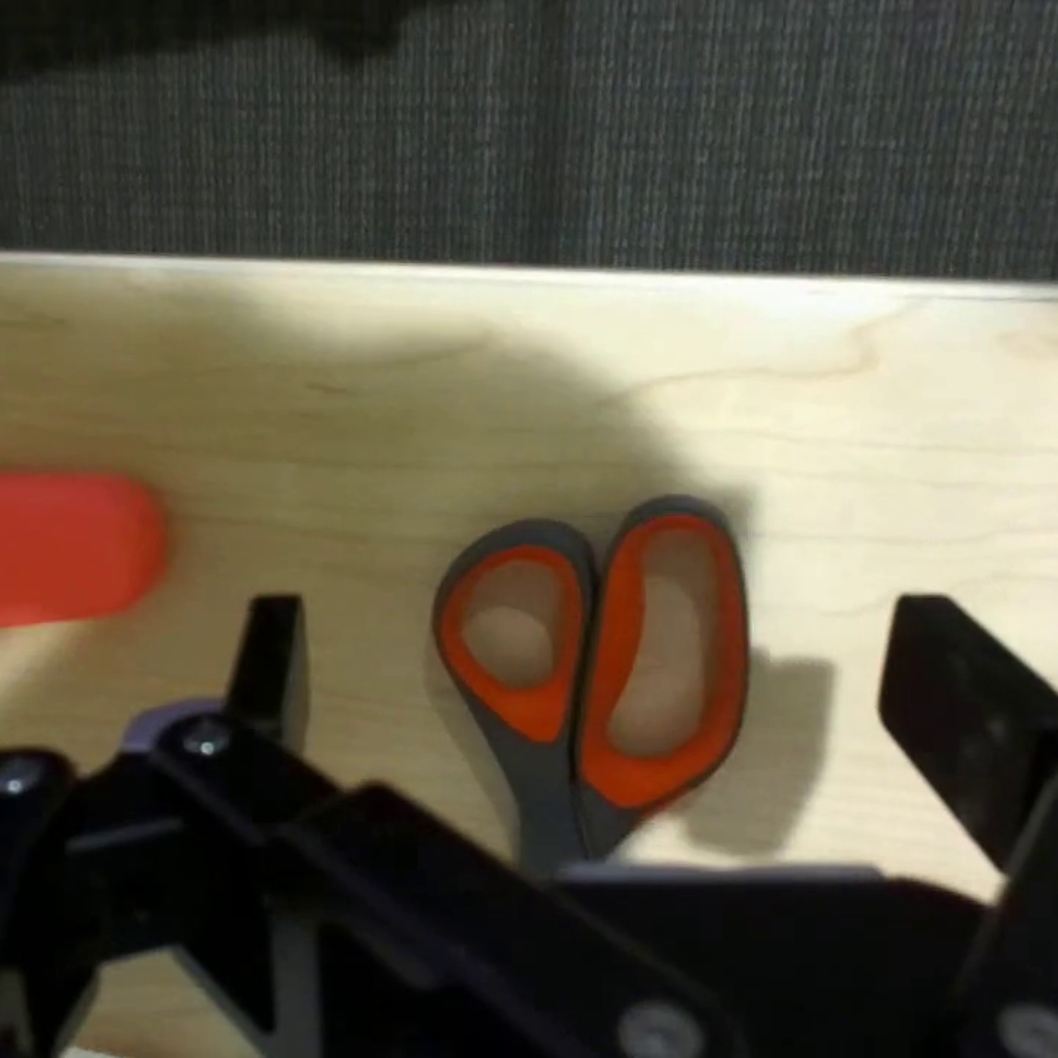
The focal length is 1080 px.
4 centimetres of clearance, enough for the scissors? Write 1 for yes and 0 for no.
0
